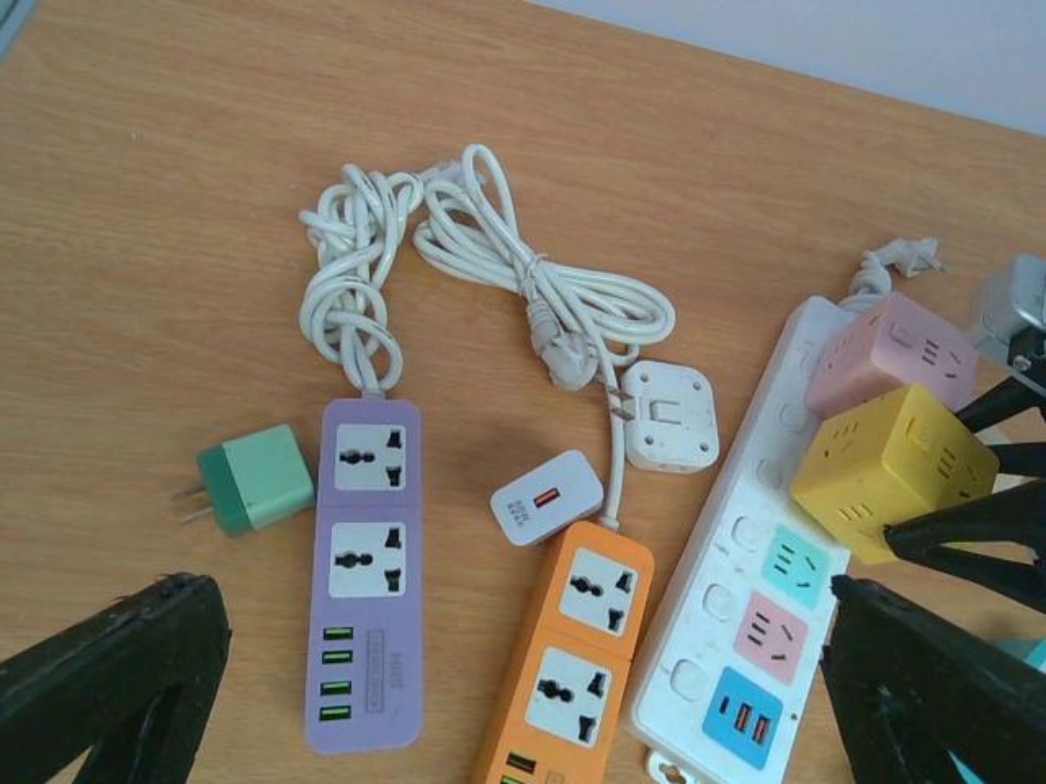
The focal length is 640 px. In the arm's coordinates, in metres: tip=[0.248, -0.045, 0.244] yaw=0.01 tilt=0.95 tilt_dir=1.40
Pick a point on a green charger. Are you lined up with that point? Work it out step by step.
Green charger: at (255, 477)
Going straight down, the gripper lands at: (404, 680)
Gap right in the image ≈ -0.077 m
Gap up in the image ≈ 0.085 m
Image right, in the arm's axes = (cos(yaw), sin(yaw)) = (cos(0.01), sin(0.01)) = (1.000, 0.010)
Image up, in the arm's axes = (-sin(yaw), cos(yaw)) = (-0.010, 1.000)
Move = gap right × image right + gap up × image up = -0.077 × (1.000, 0.010) + 0.085 × (-0.010, 1.000) = (-0.078, 0.084) m
Goal = tip + move = (0.248, -0.045) + (-0.078, 0.084) = (0.170, 0.039) m
Distance to move = √((-0.078)² + 0.084²) = 0.115 m
Lined up (within 0.02 m)? 0.115 ≥ 0.02, so no
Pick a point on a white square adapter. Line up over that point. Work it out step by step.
White square adapter: at (558, 494)
Going straight down, the gripper lands at: (404, 680)
Gap right in the image ≈ 0.062 m
Gap up in the image ≈ 0.080 m
Image right, in the arm's axes = (cos(yaw), sin(yaw)) = (cos(0.01), sin(0.01)) = (1.000, 0.010)
Image up, in the arm's axes = (-sin(yaw), cos(yaw)) = (-0.010, 1.000)
Move = gap right × image right + gap up × image up = 0.062 × (1.000, 0.010) + 0.080 × (-0.010, 1.000) = (0.061, 0.081) m
Goal = tip + move = (0.248, -0.045) + (0.061, 0.081) = (0.309, 0.036) m
Distance to move = √(0.061² + 0.081²) = 0.101 m
Already lined up (within 0.02 m)? 0.101 ≥ 0.02, so no
